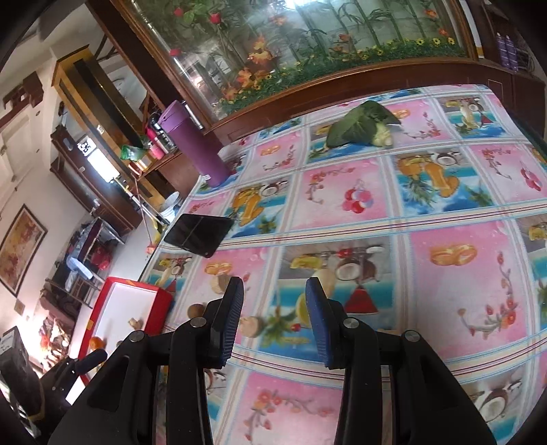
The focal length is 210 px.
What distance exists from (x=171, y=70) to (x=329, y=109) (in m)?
1.284

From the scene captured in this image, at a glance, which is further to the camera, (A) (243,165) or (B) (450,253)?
(A) (243,165)

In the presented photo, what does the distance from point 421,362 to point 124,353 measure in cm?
10.8

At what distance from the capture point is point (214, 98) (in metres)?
1.210

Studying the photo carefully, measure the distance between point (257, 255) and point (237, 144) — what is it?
408mm

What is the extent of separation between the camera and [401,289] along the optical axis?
0.154 meters

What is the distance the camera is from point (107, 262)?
296.9 cm

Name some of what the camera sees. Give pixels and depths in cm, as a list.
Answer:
- pale chunk (251, 327): 19.0 cm

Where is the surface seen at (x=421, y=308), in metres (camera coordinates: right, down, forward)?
(0.125, 0.067, 0.133)

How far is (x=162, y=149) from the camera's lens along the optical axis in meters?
1.551

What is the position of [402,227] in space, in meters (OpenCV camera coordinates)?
(0.137, -0.001, 0.190)

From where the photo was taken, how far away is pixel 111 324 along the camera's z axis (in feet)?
1.013

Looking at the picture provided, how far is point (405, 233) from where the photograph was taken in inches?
7.26

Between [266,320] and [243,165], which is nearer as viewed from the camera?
[266,320]

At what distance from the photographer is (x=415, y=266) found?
15.9 cm

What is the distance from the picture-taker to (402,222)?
7.60 inches

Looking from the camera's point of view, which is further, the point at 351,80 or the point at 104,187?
the point at 104,187

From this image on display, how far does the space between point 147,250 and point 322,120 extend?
2.502 m
